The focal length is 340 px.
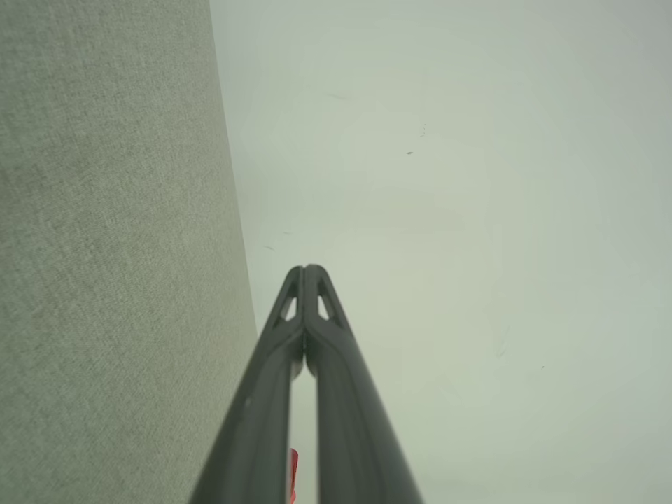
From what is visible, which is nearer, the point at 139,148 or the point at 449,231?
the point at 139,148

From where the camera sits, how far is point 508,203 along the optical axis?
1.801ft

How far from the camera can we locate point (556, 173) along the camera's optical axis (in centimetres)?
52.9

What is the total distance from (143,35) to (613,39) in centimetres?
56.0

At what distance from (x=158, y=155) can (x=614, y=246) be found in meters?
0.661

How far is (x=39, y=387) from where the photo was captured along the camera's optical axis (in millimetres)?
130

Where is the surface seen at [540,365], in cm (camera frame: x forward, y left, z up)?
(66.0, -38.7, -21.5)

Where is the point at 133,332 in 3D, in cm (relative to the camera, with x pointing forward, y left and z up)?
(19.5, 12.5, -5.0)

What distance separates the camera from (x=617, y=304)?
23.89 inches

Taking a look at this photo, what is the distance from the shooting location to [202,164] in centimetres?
32.7

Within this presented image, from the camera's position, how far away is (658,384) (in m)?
0.668

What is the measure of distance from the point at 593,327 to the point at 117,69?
769mm

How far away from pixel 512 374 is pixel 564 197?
34.7cm

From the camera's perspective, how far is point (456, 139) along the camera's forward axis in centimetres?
51.6

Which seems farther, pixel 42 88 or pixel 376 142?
pixel 376 142

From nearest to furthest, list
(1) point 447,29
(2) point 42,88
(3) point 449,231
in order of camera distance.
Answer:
(2) point 42,88, (1) point 447,29, (3) point 449,231

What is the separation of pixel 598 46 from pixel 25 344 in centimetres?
65.6

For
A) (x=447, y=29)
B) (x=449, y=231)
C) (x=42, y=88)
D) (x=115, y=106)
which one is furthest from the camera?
(x=449, y=231)

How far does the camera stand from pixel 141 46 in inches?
8.36

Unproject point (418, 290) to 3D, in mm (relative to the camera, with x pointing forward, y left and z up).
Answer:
(611, -146, -68)

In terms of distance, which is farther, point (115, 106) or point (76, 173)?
point (115, 106)

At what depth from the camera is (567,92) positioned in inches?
19.20

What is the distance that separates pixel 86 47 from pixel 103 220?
0.290ft
